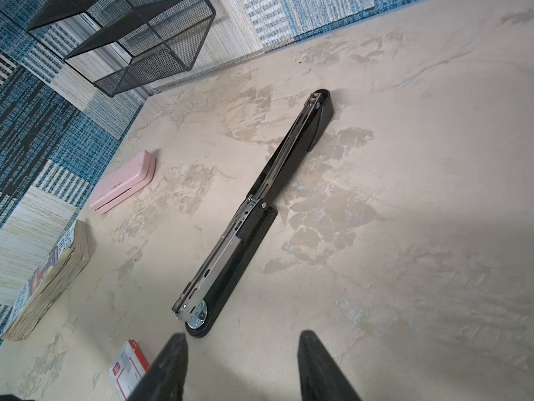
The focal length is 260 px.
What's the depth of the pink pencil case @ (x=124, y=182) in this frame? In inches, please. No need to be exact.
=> 19
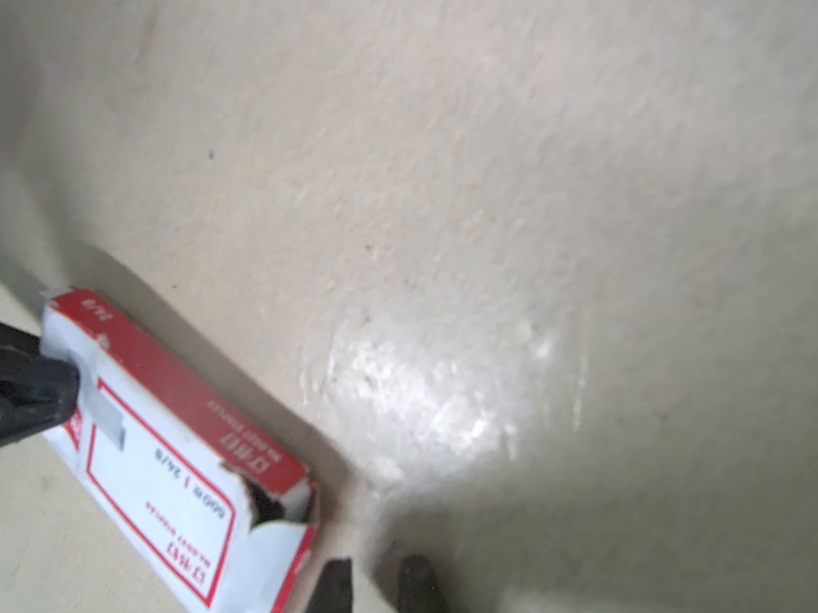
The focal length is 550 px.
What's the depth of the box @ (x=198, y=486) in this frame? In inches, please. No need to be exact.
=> 4
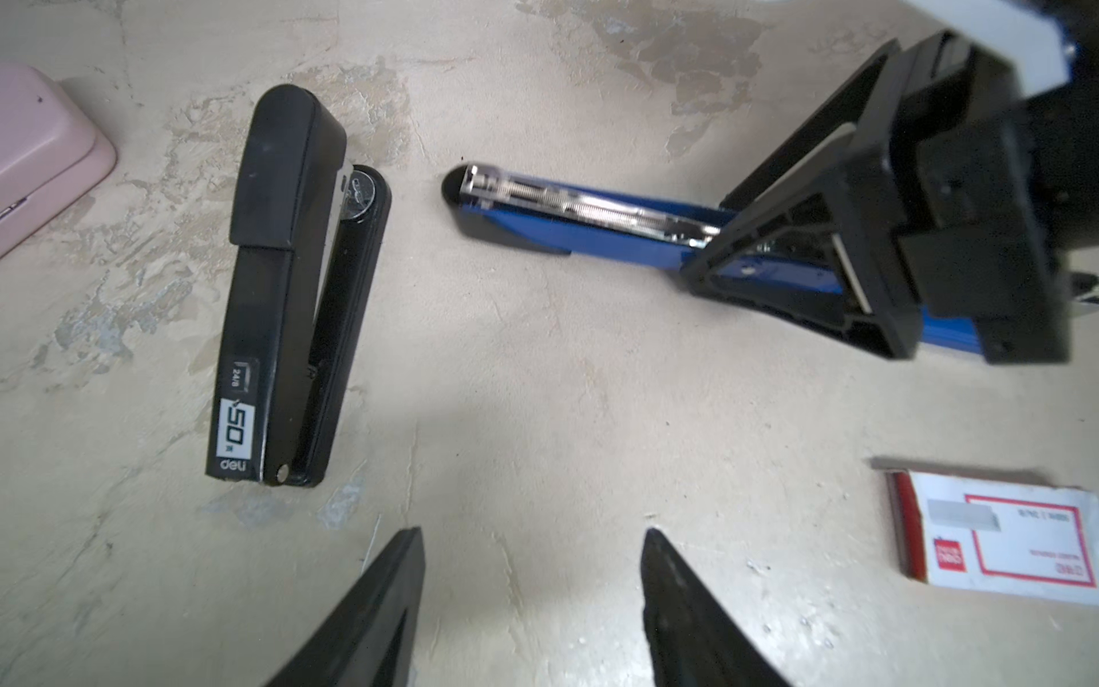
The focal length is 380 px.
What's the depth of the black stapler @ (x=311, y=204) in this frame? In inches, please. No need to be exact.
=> 6
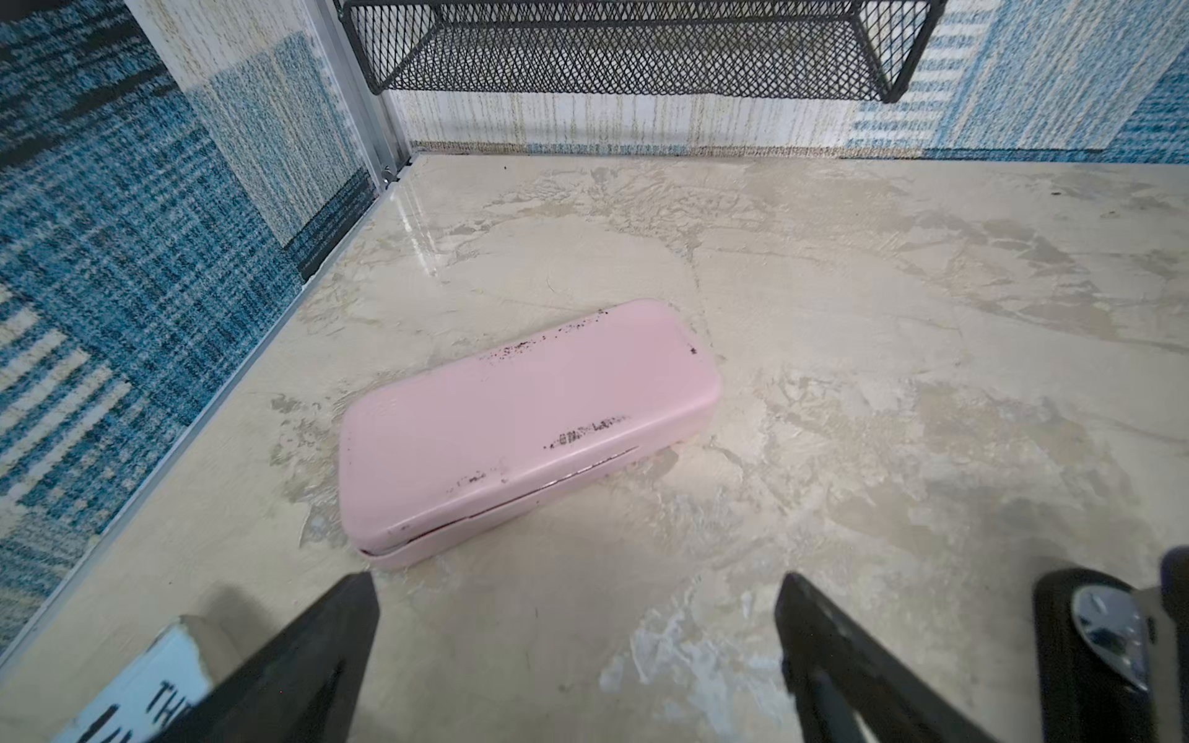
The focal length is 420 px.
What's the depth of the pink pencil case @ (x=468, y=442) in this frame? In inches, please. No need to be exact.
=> 7
